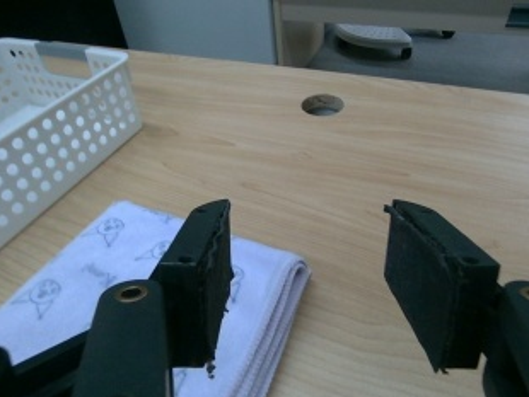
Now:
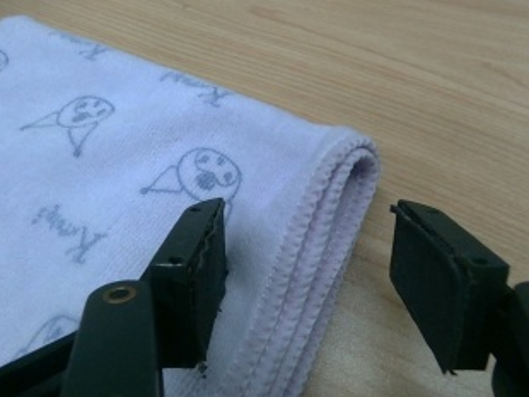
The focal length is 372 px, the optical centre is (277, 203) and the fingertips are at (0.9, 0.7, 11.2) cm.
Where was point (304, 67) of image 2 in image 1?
[272, 217]
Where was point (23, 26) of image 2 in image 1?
[128, 206]
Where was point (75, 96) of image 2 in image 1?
[159, 241]
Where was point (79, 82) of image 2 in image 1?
[160, 234]
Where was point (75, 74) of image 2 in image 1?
[158, 230]
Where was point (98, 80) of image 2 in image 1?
[170, 233]
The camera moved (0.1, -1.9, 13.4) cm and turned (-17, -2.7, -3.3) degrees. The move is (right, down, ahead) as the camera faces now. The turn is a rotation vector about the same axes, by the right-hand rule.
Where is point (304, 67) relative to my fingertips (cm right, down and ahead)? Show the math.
In image 1: (272, 217)
Lens distortion: small
Corrected for the turn = (272, 217) rotated by (17, 2.7, 3.3) degrees = (292, 105)
Disparity in y = 105 - 67 = 38 px
Pixels from centre = 105 - 203 = -98 px
Depth = (focal length * move down - pixels from centre * move ahead) / disparity = (372 * (-1.9) - (-98) * 13.4) / 38 = (-706.8 - (-1313.2)) / 38 = 606.4 / 38 = 16.0 cm
Right of the camera = (x - centre x) * depth / focal length = (304 - 277) * 16.0 / 372 = 1.2 cm
Down from the camera = (y - centre y) * depth / focal length = (67 - 203) * 16.0 / 372 = -5.8 cm
Offset = (right, down, depth) - fingertips = (1.2, -5.8, 16.0) - (0.9, 0.7, 11.2) = (0.3, -6.5, 4.8) cm
Between the fingers? no
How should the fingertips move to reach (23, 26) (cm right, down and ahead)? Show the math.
In image 1: (128, 206)
Lens distortion: small
Corrected for the turn = (128, 206) rotated by (17, 2.7, 3.3) degrees = (145, 85)
Disparity in x = 145 - 23 = 122 px
Pixels from centre = 145 - 277 = -132 px
Depth = (focal length * move right - pixels from centre * move ahead) / disparity = (372 * 0.1 - (-132) * 13.4) / 122 = (37.2 - (-1768.8)) / 122 = 1806 / 122 = 14.8 cm
Right of the camera ≈ -10.2 cm
Down from the camera ≈ -7.2 cm
Offset = (right, down, depth) - fingertips = (-10.2, -7.2, 14.8) - (0.9, 0.7, 11.2) = (-11.1, -7.9, 3.6) cm
Between the fingers? no
